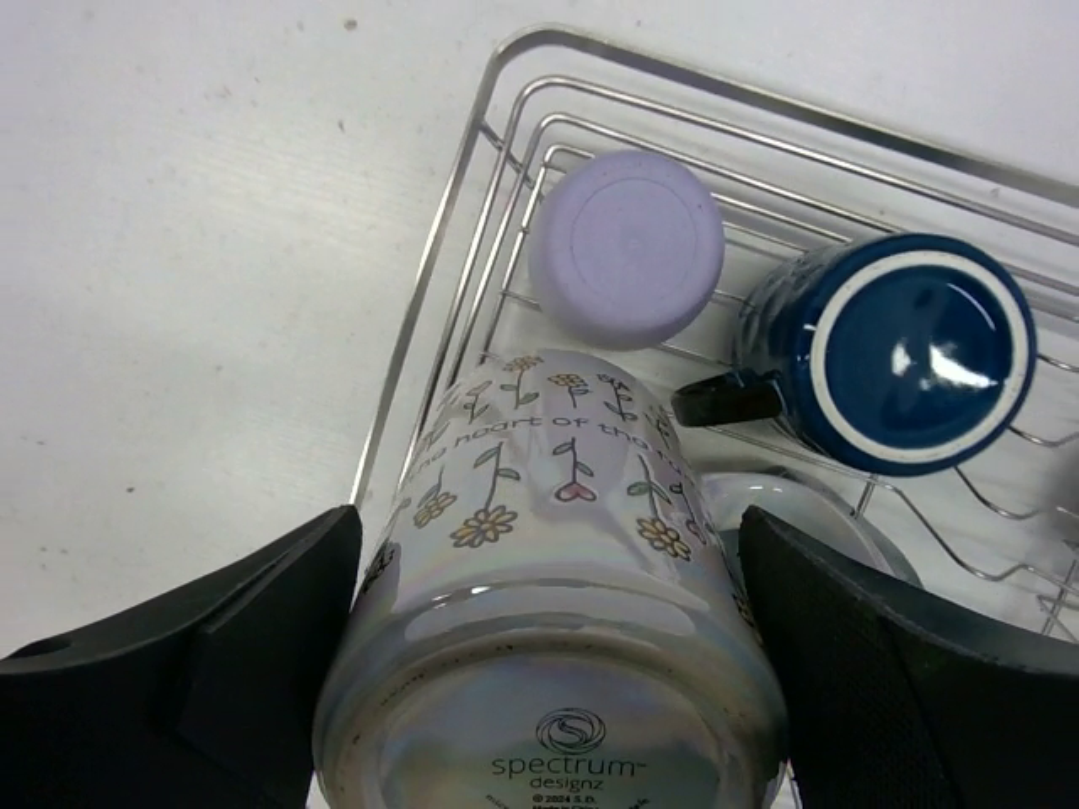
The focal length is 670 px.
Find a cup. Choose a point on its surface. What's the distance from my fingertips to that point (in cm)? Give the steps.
Where the fingertips would meet: pixel (546, 494), depth ≈ 14.9 cm
Cup: pixel (889, 349), depth ≈ 21.7 cm
Forward = object depth - fingertip depth = 21.7 - 14.9 = 6.8 cm
Right of the fingertips ≈ 11.2 cm
Down from the fingertips ≈ -3.9 cm
Total distance = √(forward² + right² + down²) = √(6.8² + 11.2² + (-3.9)²) = 13.7 cm
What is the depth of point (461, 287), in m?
0.324
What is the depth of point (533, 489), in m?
0.109
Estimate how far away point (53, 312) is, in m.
0.334
